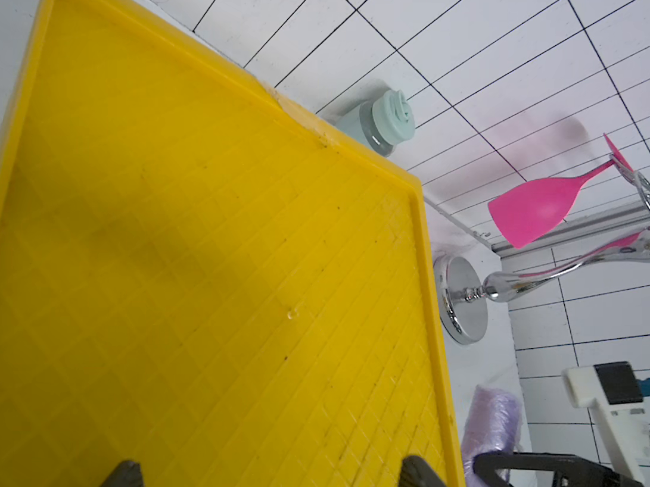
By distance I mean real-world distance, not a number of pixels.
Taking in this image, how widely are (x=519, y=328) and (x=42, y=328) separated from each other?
0.994 metres

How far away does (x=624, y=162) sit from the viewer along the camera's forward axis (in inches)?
23.37

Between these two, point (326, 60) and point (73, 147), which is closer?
point (73, 147)

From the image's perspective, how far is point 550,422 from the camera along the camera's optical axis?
853mm

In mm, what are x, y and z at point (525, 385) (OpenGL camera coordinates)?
(397, -273, -899)

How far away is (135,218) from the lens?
0.368ft

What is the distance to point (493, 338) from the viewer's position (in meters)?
0.848

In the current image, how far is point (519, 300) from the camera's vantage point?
966 millimetres

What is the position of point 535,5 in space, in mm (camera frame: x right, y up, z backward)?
(225, 246, -487)

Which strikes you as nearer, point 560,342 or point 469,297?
point 469,297

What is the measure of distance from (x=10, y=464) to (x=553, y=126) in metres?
0.733

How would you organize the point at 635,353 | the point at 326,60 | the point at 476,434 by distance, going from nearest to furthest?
the point at 476,434 < the point at 326,60 < the point at 635,353

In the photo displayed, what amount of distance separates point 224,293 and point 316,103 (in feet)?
1.654

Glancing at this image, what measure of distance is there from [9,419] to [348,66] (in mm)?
536

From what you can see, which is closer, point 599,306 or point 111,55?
point 111,55

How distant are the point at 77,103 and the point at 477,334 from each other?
29.12 inches

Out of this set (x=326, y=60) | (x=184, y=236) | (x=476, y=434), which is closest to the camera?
(x=184, y=236)

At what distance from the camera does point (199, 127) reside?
13.9cm

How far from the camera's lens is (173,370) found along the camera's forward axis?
0.358 ft

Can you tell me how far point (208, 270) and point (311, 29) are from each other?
1.437 feet

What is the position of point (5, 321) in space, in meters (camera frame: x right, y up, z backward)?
(-0.073, -0.017, -0.081)

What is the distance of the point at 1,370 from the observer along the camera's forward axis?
7.8cm

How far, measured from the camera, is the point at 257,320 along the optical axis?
138mm
